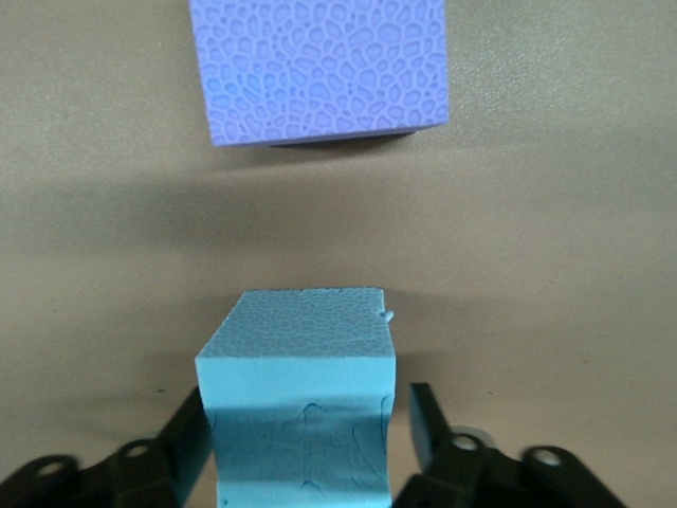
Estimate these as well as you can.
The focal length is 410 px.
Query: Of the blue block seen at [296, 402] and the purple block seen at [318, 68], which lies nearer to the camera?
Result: The purple block.
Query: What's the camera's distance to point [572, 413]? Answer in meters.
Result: Approx. 0.178 meters.
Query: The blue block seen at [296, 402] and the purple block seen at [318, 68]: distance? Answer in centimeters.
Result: Approx. 8.9 centimeters.
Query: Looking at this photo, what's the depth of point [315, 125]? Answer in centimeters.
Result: Approx. 9.6 centimeters.
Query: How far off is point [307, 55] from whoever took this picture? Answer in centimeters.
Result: Approx. 9.2 centimeters.
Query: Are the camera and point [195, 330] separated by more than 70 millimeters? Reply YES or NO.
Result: YES.
